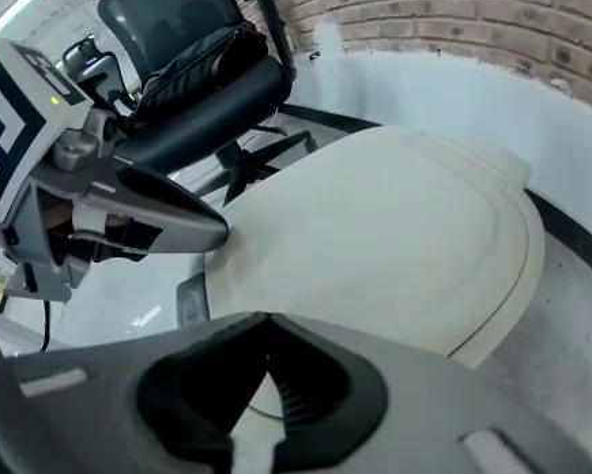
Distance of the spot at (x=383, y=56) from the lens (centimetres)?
51.1 cm.

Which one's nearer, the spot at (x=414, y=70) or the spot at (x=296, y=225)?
The spot at (x=296, y=225).

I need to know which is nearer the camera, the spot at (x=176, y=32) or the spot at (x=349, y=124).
The spot at (x=176, y=32).

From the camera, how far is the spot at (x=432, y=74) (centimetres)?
43.8 cm.

